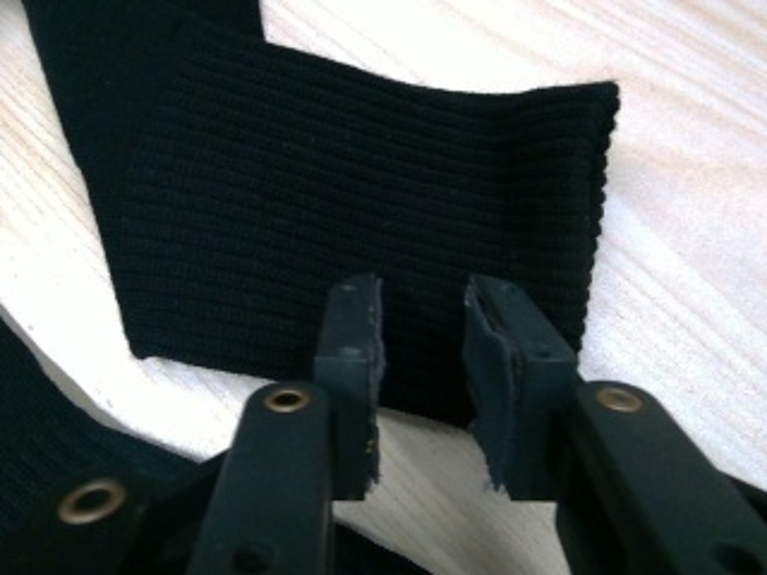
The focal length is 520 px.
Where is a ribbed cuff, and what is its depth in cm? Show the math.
Position in the image: (348, 204)
Endpoints: (263, 375), (325, 60)
Size in pixels = sqrt((325 - 263)^2 + (375 - 60)^2) = 321 px
Real size: about 6.6 cm
Distance = focal length * real size / size in pixels = 520 * 6.6 / 321 = 10.7 cm
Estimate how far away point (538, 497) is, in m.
0.075
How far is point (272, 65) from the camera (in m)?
0.108
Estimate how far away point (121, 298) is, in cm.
9.7
